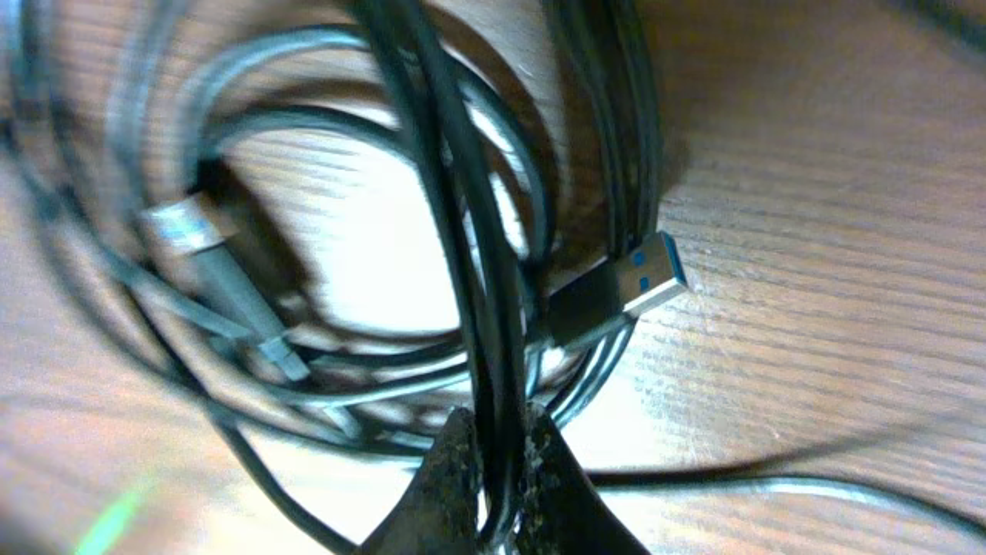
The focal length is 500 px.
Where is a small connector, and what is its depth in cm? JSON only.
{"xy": [632, 284], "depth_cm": 9.5}
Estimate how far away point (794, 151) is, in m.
0.089
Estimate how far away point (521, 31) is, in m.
0.088
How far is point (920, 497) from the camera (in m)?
0.128
